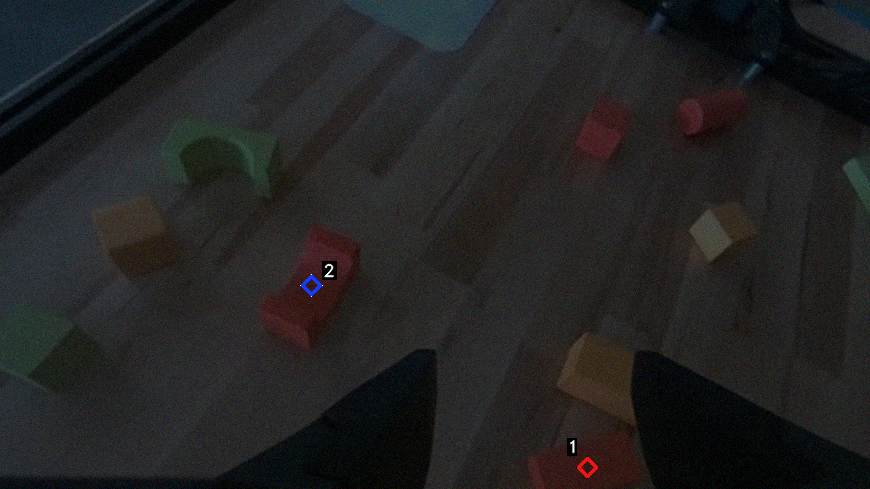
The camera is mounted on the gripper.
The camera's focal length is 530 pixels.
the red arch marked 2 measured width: 32 mm
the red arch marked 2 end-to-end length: 68 mm
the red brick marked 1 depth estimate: 294 mm
